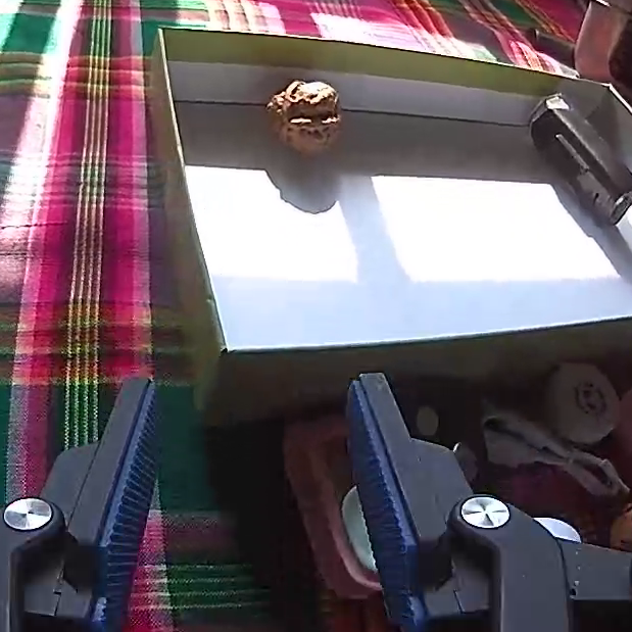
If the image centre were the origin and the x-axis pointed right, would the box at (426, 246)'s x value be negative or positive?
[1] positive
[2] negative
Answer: 1
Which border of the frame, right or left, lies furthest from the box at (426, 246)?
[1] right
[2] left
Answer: 2
